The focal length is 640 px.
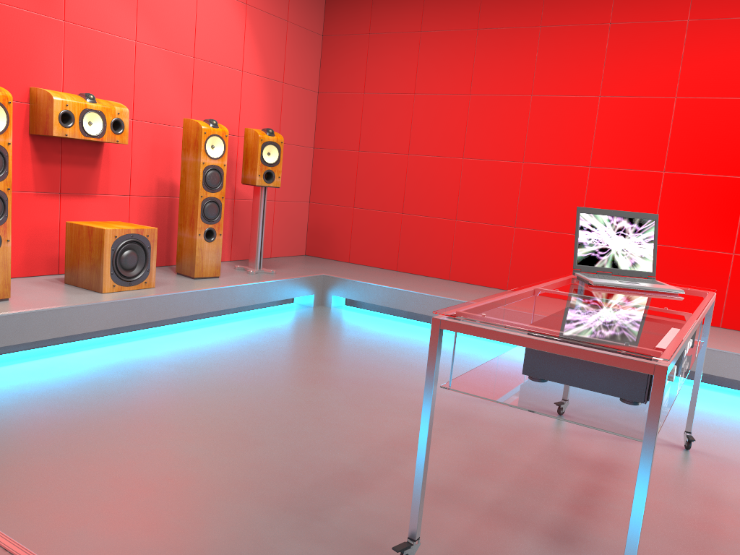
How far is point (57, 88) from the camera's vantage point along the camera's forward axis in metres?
3.76

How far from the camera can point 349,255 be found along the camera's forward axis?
5.81 m

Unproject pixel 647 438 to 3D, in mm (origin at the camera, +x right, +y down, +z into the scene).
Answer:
(592, 344, 1369)

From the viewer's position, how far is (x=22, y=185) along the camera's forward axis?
368 cm

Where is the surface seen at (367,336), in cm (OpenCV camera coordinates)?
(-2, 38, 418)

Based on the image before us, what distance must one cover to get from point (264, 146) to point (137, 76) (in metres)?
0.93

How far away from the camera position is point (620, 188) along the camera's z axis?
4.56 meters

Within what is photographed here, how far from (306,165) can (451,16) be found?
1793 mm

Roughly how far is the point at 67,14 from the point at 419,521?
139 inches

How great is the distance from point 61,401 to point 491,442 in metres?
1.75

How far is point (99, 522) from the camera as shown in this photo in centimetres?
177

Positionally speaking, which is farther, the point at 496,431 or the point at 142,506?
the point at 496,431

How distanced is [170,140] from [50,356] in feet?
6.32

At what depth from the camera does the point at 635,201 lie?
4513 mm

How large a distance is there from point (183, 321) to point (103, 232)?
33.7 inches

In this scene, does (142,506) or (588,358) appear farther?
(142,506)

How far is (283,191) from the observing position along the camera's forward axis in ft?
18.6

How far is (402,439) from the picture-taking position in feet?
8.35

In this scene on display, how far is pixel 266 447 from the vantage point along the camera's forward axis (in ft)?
7.72

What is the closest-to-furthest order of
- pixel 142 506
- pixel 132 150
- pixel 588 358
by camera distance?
1. pixel 588 358
2. pixel 142 506
3. pixel 132 150

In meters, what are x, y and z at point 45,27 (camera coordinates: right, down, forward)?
(-1.85, -1.42, 3.64)

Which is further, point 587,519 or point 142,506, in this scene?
point 587,519

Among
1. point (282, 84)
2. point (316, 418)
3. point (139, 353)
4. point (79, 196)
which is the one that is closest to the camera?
point (316, 418)
